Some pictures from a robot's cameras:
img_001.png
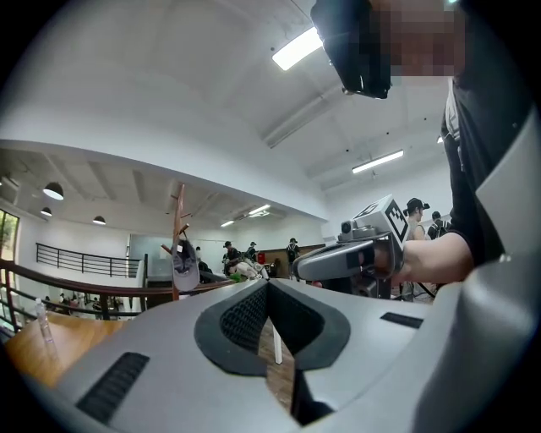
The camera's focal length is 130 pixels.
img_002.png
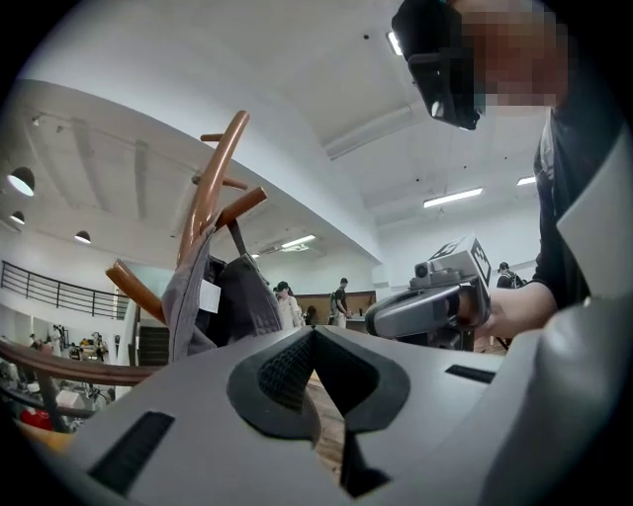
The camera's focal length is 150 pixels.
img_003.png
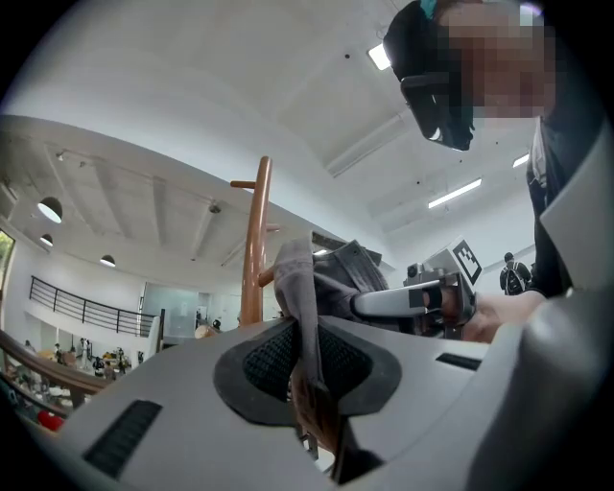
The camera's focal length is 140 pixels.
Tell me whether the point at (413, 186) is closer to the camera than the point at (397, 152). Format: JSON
{"result": false}
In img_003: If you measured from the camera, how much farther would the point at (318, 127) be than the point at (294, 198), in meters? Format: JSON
{"result_m": 0.58}
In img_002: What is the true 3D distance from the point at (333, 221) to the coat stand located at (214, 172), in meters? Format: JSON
{"result_m": 1.68}
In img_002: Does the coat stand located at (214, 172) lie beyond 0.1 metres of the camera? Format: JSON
{"result": true}
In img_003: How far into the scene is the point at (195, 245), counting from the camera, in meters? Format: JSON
{"result_m": 4.02}
